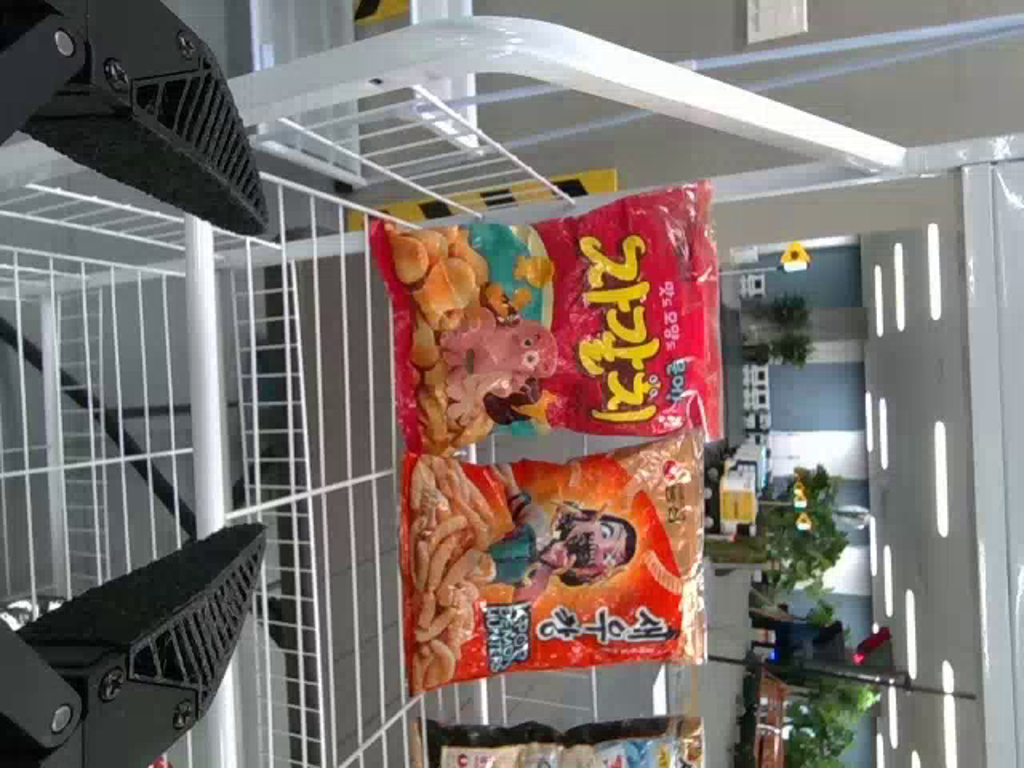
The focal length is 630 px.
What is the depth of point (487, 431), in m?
0.42
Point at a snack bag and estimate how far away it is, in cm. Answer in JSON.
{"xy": [541, 564], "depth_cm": 40.2}
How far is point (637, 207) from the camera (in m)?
0.41
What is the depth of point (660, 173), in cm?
146.0
